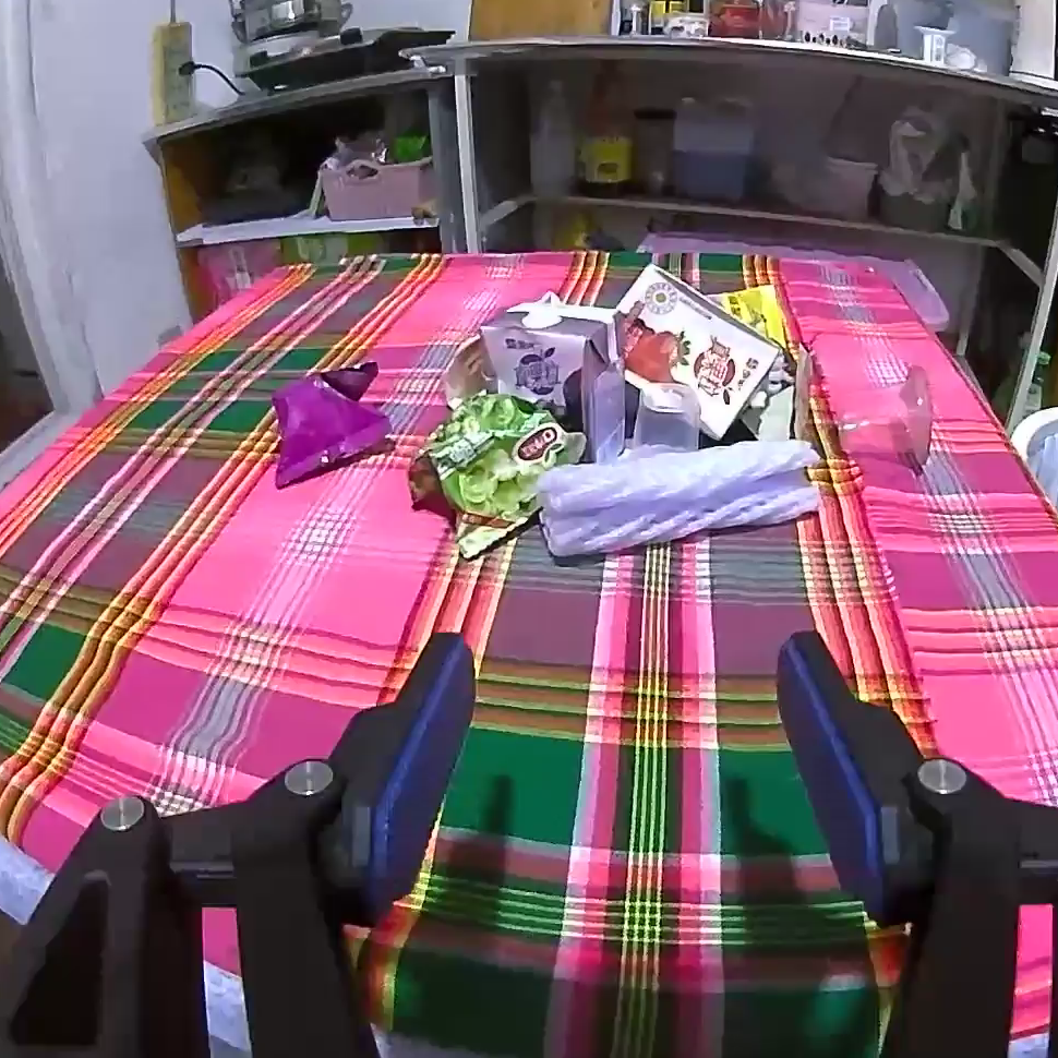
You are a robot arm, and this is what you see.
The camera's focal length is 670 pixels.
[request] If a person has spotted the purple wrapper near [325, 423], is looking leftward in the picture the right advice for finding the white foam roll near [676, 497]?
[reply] no
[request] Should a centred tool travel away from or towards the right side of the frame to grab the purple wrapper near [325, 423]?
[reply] away from
